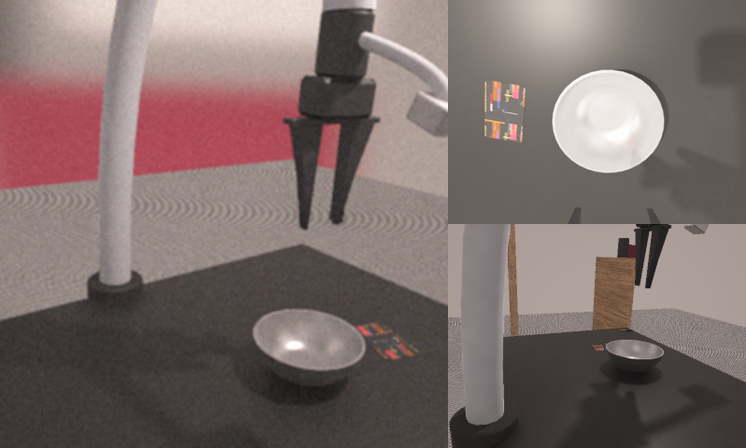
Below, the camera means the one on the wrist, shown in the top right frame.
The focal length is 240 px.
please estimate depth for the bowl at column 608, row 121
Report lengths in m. 0.334m
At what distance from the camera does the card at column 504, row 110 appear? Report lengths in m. 0.339m
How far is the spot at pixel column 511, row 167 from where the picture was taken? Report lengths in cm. 37.2cm
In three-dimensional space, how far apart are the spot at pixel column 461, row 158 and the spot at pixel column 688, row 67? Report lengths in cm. 35.6cm
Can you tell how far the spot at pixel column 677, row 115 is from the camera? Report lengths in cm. 33.1cm
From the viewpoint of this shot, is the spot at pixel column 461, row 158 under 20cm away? no
